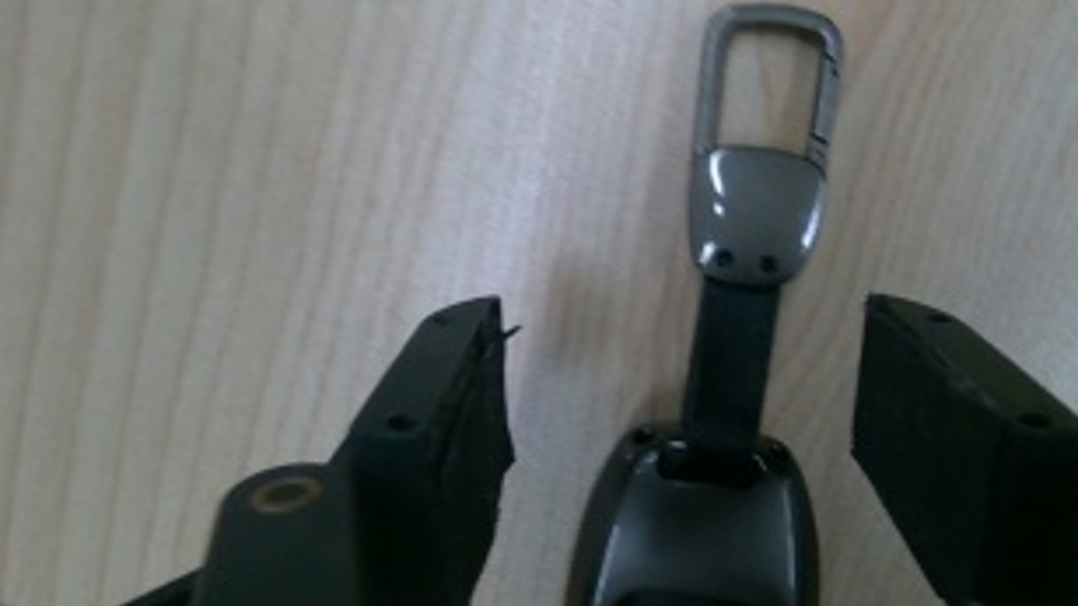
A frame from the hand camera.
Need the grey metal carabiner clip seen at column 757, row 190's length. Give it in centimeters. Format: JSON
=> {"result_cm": 4.2}
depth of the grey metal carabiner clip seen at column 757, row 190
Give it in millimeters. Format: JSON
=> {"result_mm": 115}
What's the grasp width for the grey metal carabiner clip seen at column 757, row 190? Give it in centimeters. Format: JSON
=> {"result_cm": 2.1}
